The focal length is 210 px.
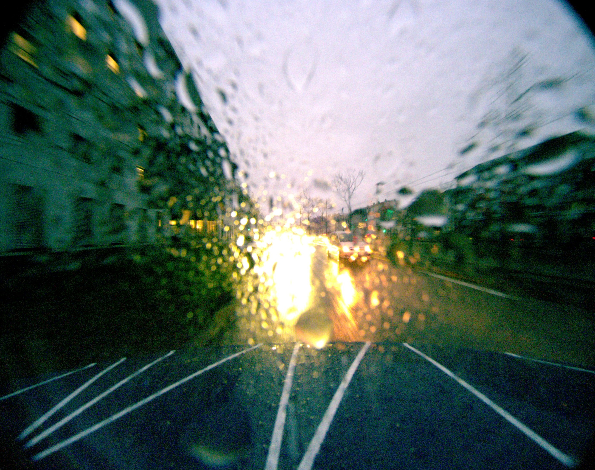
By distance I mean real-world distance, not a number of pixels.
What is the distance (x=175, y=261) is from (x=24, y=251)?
6835 millimetres

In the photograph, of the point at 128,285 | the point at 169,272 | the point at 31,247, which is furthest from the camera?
the point at 31,247

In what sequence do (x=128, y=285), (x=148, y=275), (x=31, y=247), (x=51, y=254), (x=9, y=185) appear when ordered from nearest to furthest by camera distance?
(x=128, y=285), (x=148, y=275), (x=9, y=185), (x=31, y=247), (x=51, y=254)

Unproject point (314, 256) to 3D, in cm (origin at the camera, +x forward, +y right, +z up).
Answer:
(1378, 103, -130)

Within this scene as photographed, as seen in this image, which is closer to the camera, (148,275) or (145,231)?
(148,275)

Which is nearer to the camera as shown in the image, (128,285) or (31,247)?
(128,285)

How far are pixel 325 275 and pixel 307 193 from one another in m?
38.2

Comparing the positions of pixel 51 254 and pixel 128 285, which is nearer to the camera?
pixel 128 285

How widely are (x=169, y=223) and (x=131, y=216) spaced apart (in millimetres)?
5772

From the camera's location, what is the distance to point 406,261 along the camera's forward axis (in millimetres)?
9754

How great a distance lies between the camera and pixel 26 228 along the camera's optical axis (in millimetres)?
9609

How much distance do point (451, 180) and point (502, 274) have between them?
20.4 metres

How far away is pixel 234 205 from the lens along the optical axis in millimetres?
55665

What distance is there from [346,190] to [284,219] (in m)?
8.50

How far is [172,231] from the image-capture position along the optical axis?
2446 cm

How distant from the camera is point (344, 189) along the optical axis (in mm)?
21555

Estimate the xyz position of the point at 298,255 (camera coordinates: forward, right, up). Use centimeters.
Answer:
(1602, -2, -138)

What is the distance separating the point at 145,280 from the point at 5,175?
30.2 feet

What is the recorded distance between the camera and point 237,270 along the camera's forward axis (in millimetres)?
9475

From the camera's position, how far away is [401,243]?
10961 mm

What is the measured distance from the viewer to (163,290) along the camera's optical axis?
5130 millimetres

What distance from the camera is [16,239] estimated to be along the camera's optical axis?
9.20m

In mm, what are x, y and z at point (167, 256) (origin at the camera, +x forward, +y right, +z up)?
(11145, -7003, -1019)
